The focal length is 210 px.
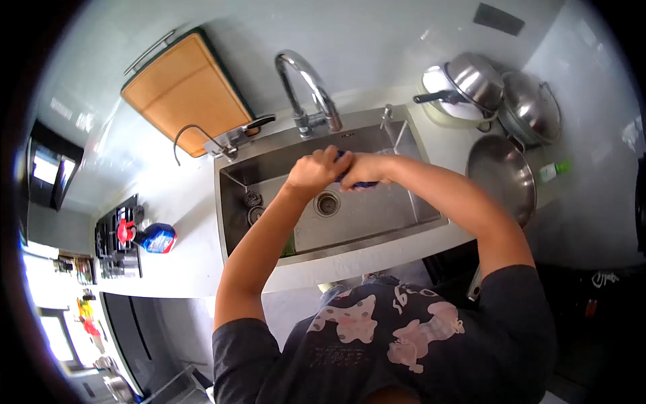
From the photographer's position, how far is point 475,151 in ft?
1.895

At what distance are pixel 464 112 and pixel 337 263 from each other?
61.4 cm

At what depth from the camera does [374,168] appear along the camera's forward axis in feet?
1.134

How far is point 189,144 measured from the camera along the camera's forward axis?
1.945 feet

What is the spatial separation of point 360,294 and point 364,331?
101 millimetres

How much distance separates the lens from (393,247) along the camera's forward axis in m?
0.561

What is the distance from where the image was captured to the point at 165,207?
65.3 cm

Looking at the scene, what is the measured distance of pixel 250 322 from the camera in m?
0.212

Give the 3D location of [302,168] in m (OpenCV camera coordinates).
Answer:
(-0.057, -0.059, 0.340)

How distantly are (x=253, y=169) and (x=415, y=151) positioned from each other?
0.718 meters

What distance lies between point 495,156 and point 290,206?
67.0 centimetres

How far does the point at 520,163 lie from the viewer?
49.5 centimetres

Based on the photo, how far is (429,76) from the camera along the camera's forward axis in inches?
20.71

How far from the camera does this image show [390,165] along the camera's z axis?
333 mm

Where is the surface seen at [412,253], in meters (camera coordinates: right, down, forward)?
(0.218, 0.144, 0.558)

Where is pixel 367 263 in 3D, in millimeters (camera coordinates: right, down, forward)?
(89, 170, 571)
